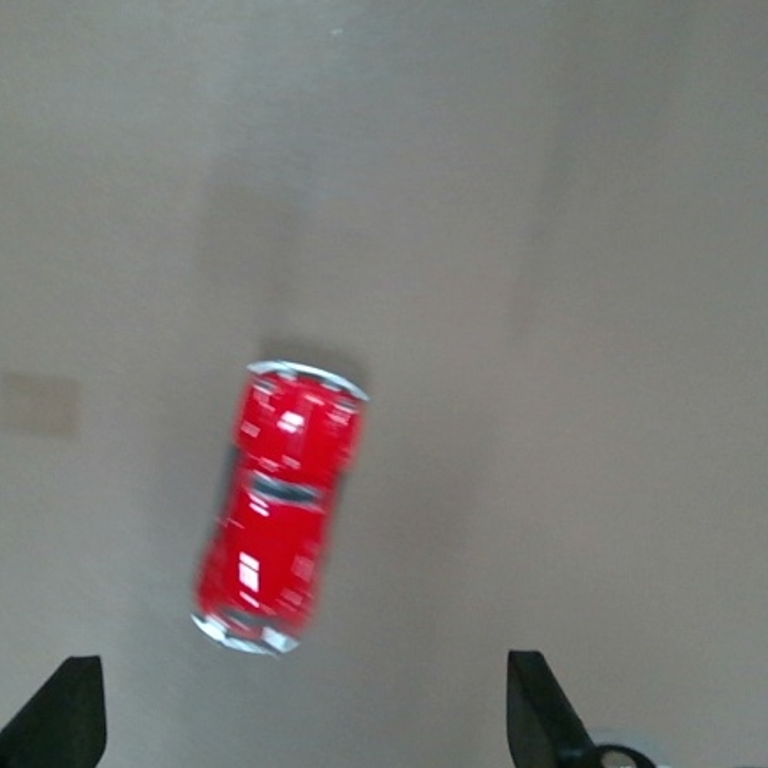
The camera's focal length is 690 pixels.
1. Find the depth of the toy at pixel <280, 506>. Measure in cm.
25.3 centimeters or so.
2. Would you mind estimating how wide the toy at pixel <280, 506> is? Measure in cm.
I'd estimate 4.1 centimeters.
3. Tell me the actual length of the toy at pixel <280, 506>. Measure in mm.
I'd guess 115 millimeters.
